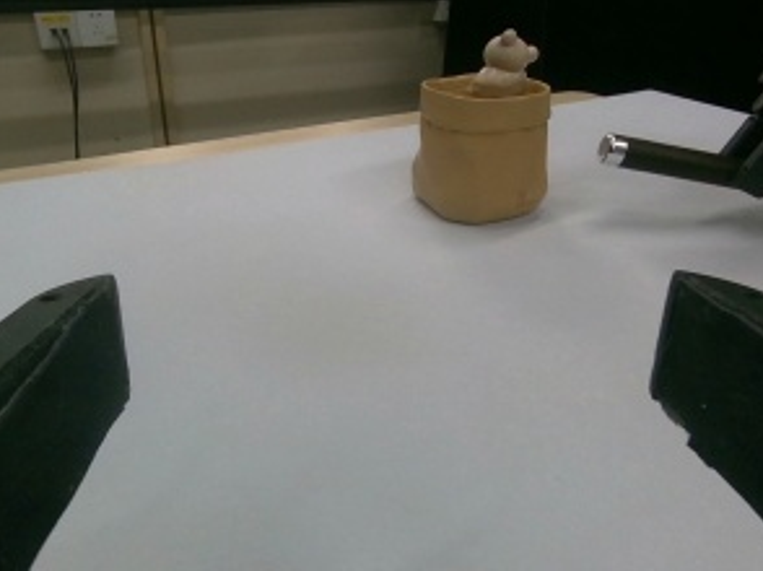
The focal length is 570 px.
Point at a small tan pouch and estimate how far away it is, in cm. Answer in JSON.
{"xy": [478, 164], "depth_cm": 32.5}
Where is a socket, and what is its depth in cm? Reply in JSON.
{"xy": [89, 24], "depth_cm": 128.4}
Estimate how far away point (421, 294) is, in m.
0.28
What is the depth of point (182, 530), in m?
0.17
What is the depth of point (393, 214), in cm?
35.9
